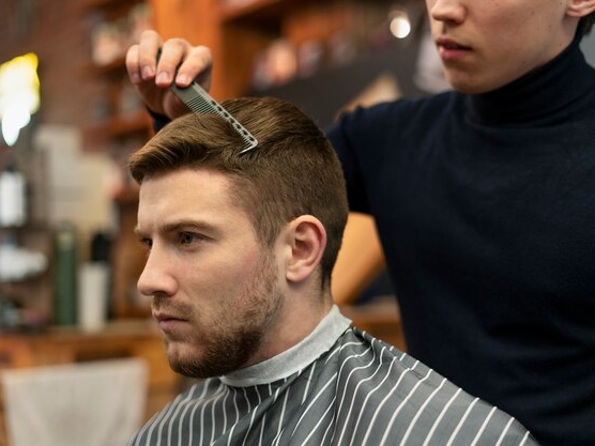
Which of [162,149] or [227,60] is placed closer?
[162,149]

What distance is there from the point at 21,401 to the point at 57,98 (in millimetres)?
5486

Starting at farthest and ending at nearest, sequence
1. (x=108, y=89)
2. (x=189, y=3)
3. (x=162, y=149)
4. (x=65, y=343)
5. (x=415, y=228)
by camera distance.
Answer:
(x=108, y=89) > (x=189, y=3) > (x=65, y=343) > (x=415, y=228) > (x=162, y=149)

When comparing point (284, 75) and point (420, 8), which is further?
point (284, 75)

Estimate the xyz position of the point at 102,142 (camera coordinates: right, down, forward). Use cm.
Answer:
(-169, -69, 686)

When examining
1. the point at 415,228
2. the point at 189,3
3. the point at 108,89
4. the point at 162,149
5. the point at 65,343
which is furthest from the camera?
the point at 108,89

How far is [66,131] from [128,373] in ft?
4.83

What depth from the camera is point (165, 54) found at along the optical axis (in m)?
1.44

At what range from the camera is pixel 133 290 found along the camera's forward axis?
4.92 metres

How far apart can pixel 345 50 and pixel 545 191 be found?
2826 millimetres

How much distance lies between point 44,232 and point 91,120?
3644 mm

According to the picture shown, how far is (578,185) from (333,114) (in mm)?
2655

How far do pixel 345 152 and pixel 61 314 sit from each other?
2.14 meters

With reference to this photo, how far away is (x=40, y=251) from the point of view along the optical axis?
3.58 metres

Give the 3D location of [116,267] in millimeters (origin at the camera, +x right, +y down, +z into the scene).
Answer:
(-966, 239, 4237)

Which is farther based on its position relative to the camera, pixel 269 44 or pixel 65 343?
pixel 269 44

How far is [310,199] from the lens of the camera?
1.34 meters

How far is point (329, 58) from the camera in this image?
415 cm

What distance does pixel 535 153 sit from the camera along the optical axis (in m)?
1.39

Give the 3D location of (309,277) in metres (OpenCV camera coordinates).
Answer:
(0.02, 0.09, 1.33)

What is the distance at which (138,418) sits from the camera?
3033 mm

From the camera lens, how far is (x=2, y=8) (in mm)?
8241

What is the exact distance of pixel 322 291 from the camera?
136cm
